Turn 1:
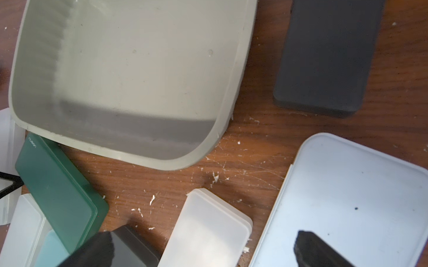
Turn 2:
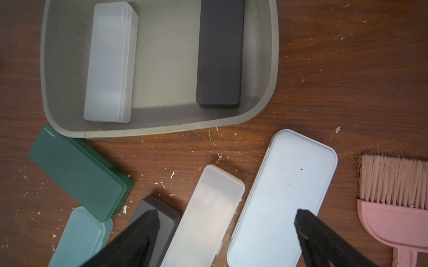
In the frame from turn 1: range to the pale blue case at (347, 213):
15.8 cm.
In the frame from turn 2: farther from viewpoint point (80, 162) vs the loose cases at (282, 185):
Point (80, 162).
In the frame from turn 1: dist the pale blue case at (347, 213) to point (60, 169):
34.0 cm.
